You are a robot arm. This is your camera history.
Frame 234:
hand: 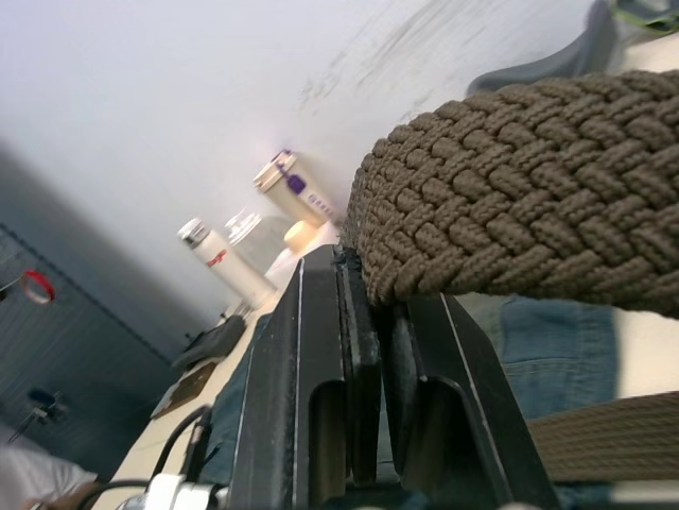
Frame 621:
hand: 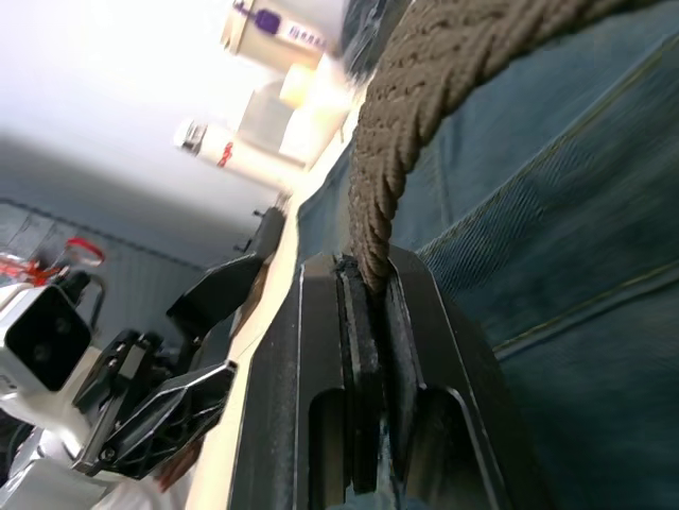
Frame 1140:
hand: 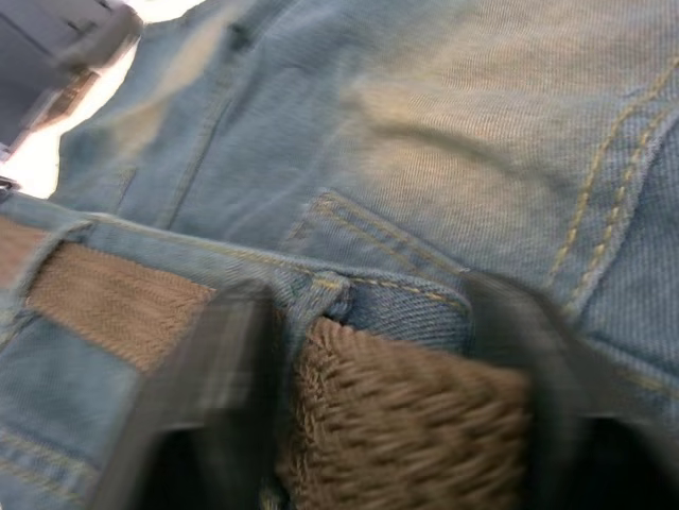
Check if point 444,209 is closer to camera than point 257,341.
no
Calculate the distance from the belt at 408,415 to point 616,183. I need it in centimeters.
7.4
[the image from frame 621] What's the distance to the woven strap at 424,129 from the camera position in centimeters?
6.4
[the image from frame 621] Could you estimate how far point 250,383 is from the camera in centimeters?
6.3
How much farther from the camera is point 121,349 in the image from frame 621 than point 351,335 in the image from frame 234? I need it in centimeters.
13.6
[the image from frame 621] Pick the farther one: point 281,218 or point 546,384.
point 281,218
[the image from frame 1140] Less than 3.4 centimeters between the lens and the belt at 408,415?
no
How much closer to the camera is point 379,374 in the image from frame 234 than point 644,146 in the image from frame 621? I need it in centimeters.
6.4
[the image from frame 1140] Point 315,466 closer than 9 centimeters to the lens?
yes
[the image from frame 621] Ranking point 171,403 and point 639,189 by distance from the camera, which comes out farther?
point 171,403
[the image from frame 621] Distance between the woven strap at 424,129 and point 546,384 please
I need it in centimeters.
10.2
